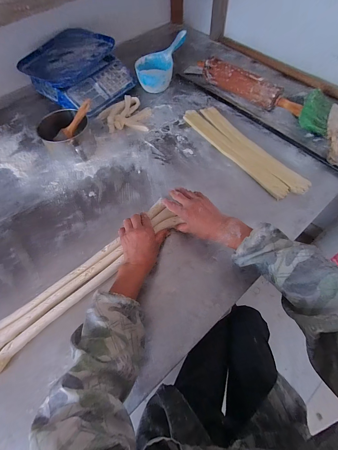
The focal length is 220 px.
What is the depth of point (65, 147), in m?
0.605
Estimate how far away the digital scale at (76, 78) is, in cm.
79.9
